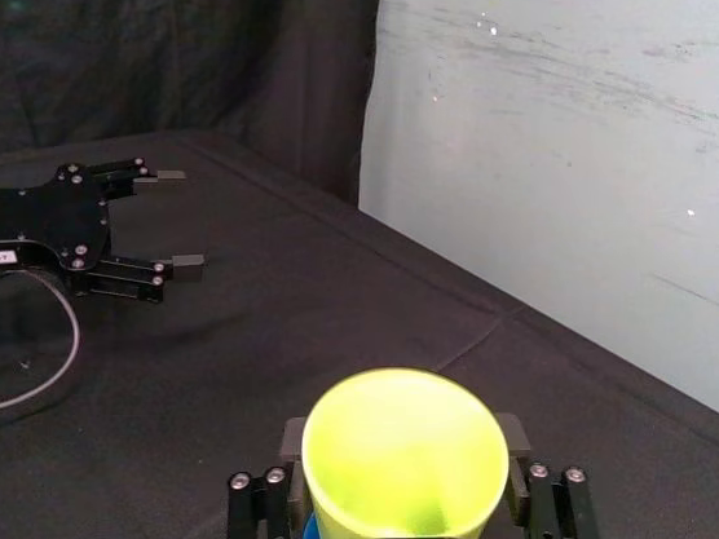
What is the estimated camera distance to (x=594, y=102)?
2.012ft

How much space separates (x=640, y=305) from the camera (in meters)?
0.640

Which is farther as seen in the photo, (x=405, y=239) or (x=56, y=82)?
(x=56, y=82)

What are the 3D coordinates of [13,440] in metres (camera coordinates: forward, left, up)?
(0.297, 0.202, -0.100)

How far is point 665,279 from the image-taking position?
1.991ft

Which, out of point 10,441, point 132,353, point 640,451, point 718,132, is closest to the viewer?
point 10,441

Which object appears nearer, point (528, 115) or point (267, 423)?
point (267, 423)

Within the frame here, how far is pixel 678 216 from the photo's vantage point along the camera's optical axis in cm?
57.5

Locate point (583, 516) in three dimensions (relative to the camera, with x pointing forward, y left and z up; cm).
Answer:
(13.8, -6.2, -6.9)

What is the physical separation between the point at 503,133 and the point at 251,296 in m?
0.465

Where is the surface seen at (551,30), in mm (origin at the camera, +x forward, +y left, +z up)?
(629, -239, 298)

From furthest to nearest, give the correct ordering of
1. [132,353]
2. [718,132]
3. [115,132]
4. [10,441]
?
1. [115,132]
2. [718,132]
3. [132,353]
4. [10,441]

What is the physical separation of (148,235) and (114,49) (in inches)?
12.24

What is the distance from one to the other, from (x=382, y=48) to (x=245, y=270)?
549mm

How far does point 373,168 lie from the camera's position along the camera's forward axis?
0.953 metres

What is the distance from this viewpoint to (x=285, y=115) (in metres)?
0.837

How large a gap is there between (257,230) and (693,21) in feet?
1.635

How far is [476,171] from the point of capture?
775mm

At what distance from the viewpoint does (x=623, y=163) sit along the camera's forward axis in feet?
1.987

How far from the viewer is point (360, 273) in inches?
18.98

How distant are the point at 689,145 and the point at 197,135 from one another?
64.3cm

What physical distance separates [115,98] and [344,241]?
0.407 metres

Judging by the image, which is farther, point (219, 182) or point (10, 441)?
point (219, 182)
